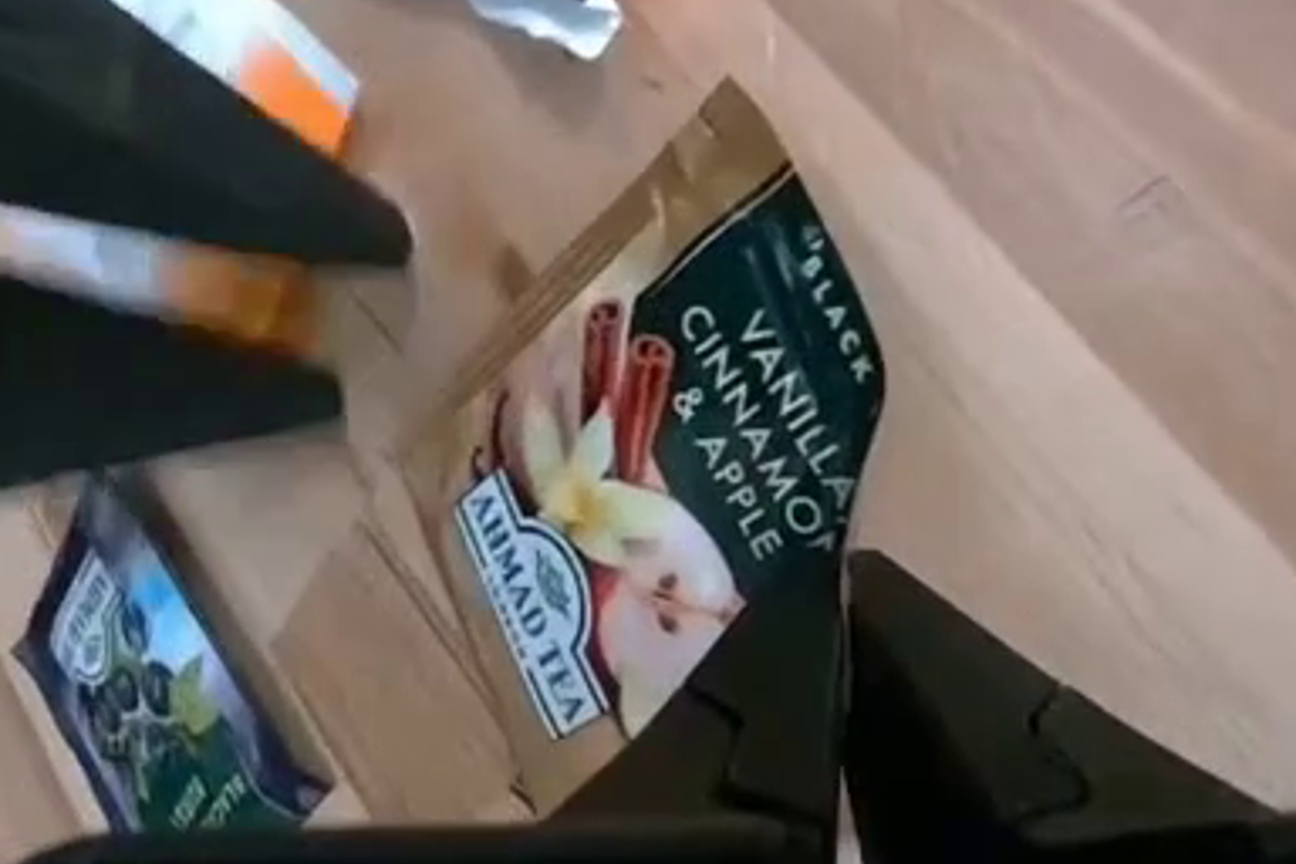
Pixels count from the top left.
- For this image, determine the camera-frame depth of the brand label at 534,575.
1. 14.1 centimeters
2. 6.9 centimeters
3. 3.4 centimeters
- 1. 14.1 centimeters
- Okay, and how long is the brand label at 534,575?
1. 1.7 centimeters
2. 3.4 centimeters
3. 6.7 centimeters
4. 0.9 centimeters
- 2. 3.4 centimeters
